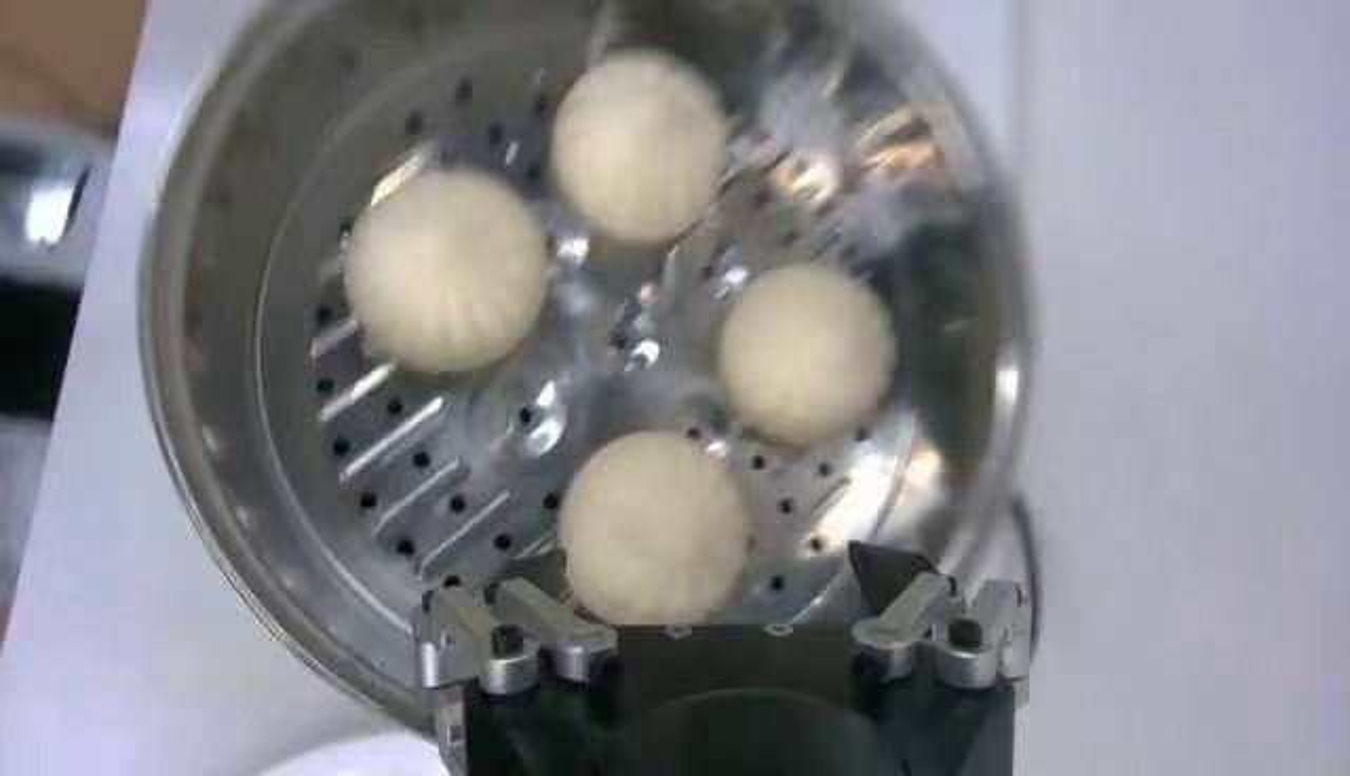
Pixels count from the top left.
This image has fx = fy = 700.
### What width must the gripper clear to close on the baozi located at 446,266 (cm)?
Around 7.3 centimetres, I'd say.

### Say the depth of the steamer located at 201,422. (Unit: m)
Somewhere near 0.203 metres.

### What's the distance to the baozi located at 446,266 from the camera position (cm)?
Estimated at 24.5 centimetres.

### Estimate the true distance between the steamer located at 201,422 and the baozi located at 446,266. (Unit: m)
The distance is about 0.089 metres.

